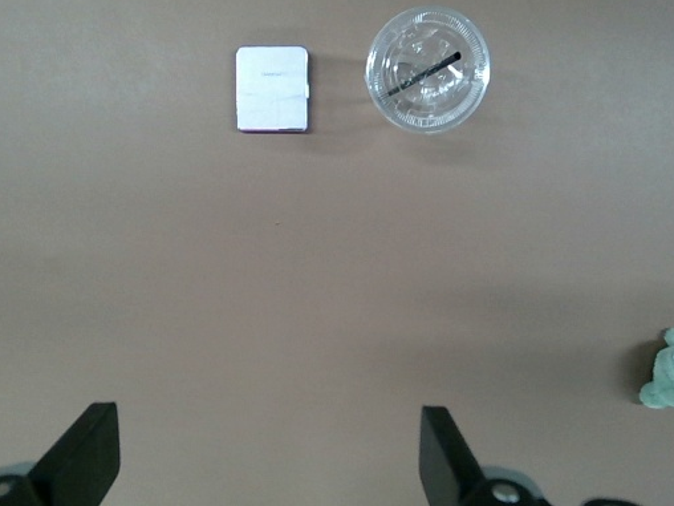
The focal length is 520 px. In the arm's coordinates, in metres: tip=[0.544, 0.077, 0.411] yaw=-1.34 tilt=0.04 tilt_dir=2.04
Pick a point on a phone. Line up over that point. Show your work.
Phone: at (272, 88)
Going straight down, the gripper lands at: (309, 238)
Offset right in the picture ≈ -0.035 m
Offset up in the picture ≈ 0.162 m
Picture right, in the arm's axes = (cos(yaw), sin(yaw)) = (cos(-1.34), sin(-1.34)) = (0.229, -0.973)
Picture up, in the arm's axes = (-sin(yaw), cos(yaw)) = (0.973, 0.229)
Move = offset right · picture right + offset up · picture up = -0.035 · (0.229, -0.973) + 0.162 · (0.973, 0.229) = (0.150, 0.071) m
Target = tip + move = (0.544, 0.077) + (0.150, 0.071) = (0.694, 0.148) m
Distance to move = √(0.150² + 0.071²) = 0.166 m
Lined up before the move (within 0.02 m)? 0.166 ≥ 0.02, so no
